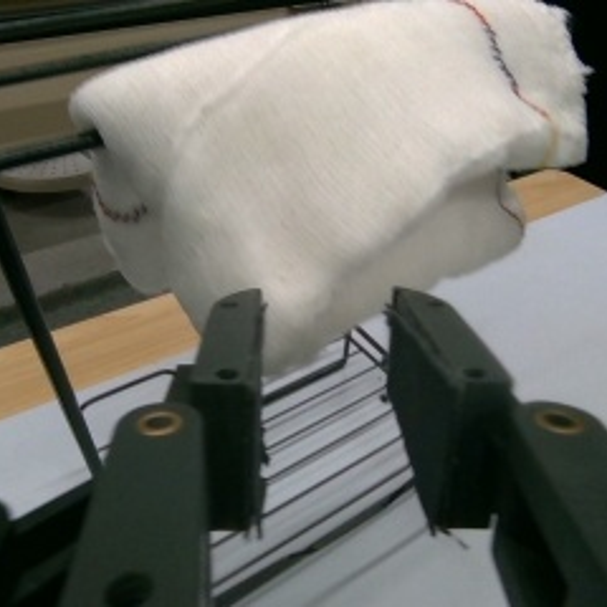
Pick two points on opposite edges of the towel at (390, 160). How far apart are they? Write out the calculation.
Physical size ≈ 13.9 cm
Endpoints: (109, 246), (583, 101)
Size in the image = √((583 − 109)² + (246 − 101)²) = 496 px
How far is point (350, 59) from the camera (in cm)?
13.1
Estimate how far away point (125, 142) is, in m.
0.120
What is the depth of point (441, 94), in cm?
13.7
